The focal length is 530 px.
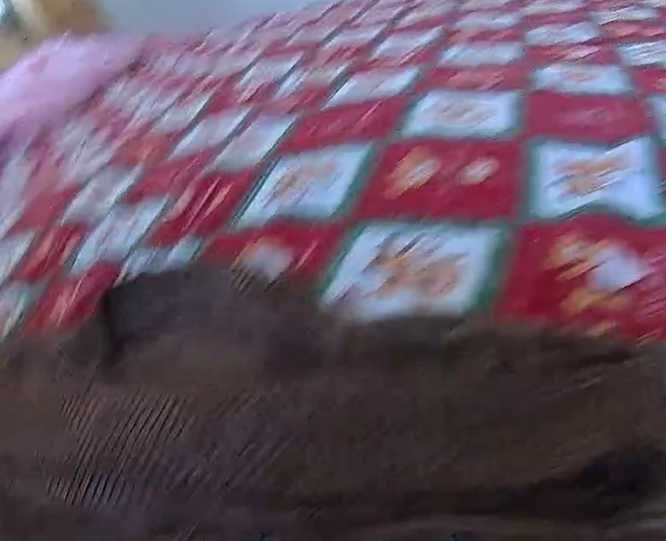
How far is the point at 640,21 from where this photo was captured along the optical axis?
54.5 cm

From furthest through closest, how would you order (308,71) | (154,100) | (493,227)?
(154,100) → (308,71) → (493,227)

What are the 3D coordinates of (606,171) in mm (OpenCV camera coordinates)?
(164, -70, 291)

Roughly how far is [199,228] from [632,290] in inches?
11.03

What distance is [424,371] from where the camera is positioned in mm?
186

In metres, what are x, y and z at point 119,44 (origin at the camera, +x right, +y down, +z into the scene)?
(-0.598, -0.684, 1.332)

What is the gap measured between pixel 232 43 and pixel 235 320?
94.8cm

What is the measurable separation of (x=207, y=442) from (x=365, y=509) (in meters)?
0.073

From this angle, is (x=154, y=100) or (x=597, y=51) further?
(x=154, y=100)

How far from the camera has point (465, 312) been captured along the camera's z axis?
0.763ft

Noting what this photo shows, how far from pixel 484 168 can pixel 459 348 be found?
0.170 meters

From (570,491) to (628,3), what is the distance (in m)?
0.776

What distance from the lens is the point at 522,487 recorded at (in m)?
0.141

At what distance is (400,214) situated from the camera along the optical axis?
305mm

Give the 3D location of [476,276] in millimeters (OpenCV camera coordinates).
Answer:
(69, 1, 249)

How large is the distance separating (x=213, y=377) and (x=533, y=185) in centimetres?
21.0

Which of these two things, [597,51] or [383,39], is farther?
[383,39]

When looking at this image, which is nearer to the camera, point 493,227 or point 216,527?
point 216,527

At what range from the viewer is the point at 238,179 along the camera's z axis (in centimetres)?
41.2

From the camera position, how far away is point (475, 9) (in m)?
0.735

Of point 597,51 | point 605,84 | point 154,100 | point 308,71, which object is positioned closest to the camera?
point 605,84

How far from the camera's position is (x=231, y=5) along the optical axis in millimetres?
1993

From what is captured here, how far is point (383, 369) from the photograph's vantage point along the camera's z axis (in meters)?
0.192
